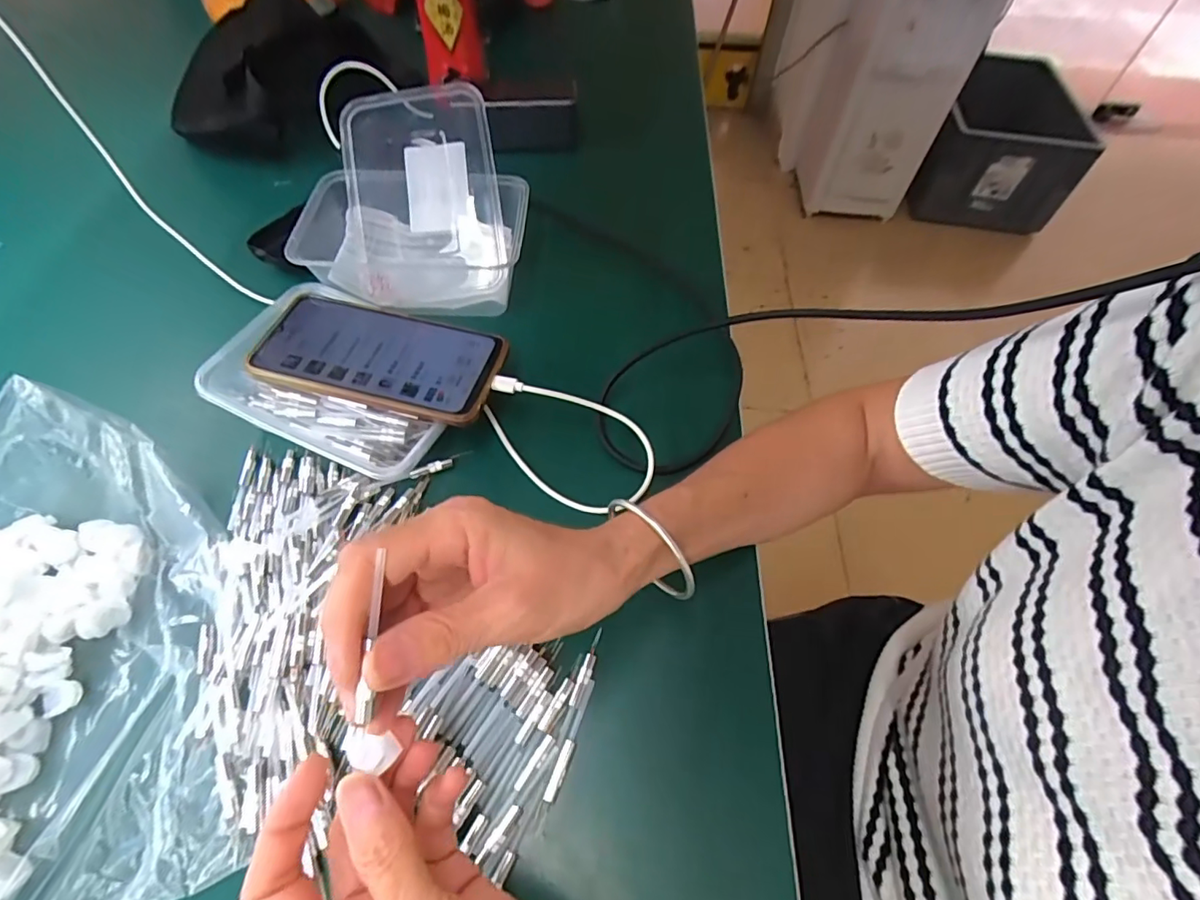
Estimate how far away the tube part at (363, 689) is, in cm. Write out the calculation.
Edges: (377, 550), (362, 727)
Actual size parallel to the image plane ≈ 6.3 cm
Apparent size = √((377 − 362)² + (727 − 550)²) = 178 px
Focal length ≈ 550 px
Depth = focal length × actual size / apparent size = 550 × 6.3 / 178 = 19.5 cm
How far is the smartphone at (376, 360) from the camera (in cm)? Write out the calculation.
Edges: (264, 333), (492, 384)
Actual size parallel to the image plane ≈ 16.0 cm
Apparent size = √((492 − 264)² + (384 − 333)²) = 234 px
Depth = focal length × actual size / apparent size = 550 × 16.0 / 234 = 37.6 cm
